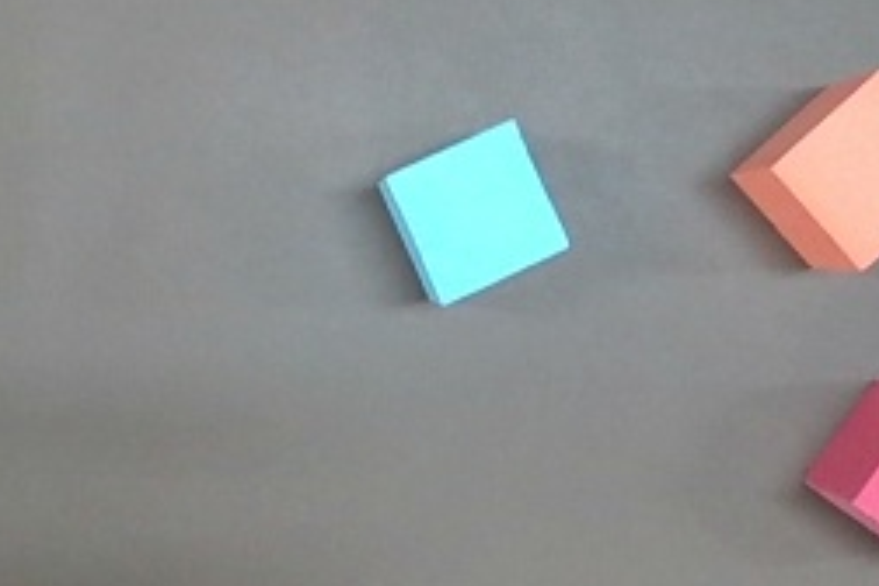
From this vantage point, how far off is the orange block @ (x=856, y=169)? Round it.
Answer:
~56 cm.
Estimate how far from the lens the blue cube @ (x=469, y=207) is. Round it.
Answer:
~57 cm.
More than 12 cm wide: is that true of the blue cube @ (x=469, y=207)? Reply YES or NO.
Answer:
NO.
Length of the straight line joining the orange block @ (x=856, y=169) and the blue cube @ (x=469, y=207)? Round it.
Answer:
~16 cm.
